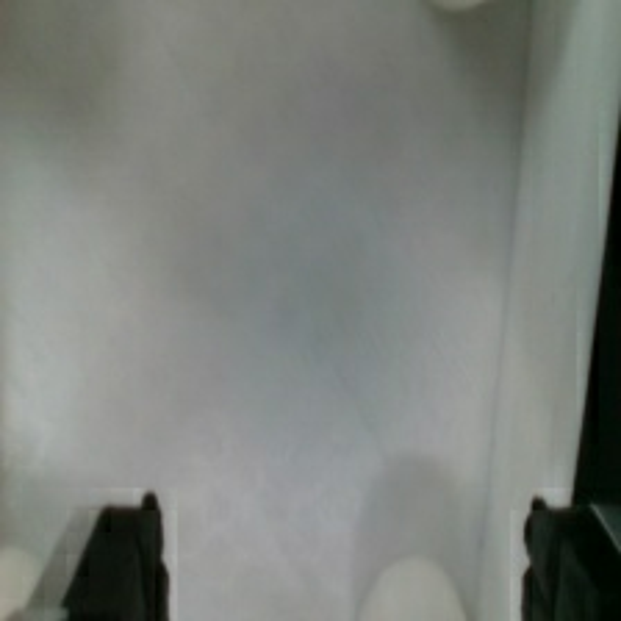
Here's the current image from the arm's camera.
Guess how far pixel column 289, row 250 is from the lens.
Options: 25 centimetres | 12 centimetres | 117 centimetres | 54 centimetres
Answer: 12 centimetres
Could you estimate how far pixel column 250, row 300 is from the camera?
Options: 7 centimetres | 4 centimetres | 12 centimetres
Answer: 12 centimetres
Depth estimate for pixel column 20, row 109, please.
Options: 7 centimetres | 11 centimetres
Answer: 11 centimetres
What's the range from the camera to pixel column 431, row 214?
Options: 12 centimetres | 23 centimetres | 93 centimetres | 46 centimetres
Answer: 12 centimetres
